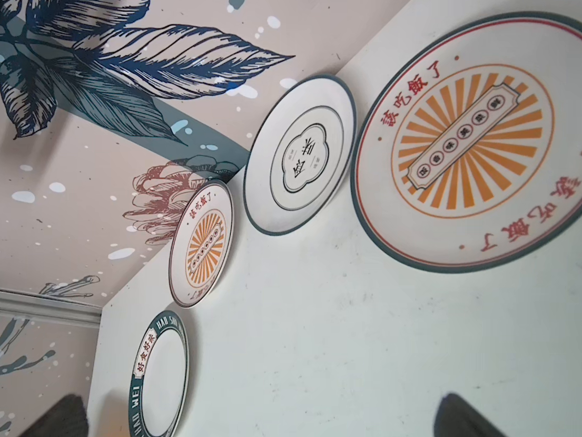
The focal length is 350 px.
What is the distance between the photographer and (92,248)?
663 mm

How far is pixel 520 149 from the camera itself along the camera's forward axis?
0.243 metres

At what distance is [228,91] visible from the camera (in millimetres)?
439

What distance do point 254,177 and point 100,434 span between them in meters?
0.546

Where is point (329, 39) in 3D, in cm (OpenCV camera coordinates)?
(4.2, -18.9, 40.1)

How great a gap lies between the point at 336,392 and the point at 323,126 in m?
0.249

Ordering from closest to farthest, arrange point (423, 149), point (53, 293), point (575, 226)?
point (575, 226)
point (423, 149)
point (53, 293)

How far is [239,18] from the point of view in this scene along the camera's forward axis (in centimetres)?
37.1

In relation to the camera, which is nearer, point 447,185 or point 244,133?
point 447,185

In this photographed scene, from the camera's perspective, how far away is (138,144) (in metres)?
0.484

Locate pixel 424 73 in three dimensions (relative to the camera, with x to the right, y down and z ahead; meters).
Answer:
(0.111, -0.115, 0.308)

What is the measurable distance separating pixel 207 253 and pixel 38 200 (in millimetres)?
301

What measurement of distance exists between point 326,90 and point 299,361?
0.267m

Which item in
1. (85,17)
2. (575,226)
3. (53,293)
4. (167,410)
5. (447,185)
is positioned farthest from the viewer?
(53,293)

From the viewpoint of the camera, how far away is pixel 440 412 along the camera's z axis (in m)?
0.099

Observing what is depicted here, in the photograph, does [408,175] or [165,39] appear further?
[165,39]

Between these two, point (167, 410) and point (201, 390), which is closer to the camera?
point (201, 390)

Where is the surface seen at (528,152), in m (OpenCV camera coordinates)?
(0.150, -0.040, 0.239)

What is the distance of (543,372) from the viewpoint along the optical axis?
21.0 centimetres

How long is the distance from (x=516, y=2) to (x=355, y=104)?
0.478ft

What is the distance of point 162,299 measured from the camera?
594mm

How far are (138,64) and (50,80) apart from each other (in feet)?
0.357

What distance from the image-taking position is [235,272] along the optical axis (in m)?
0.453
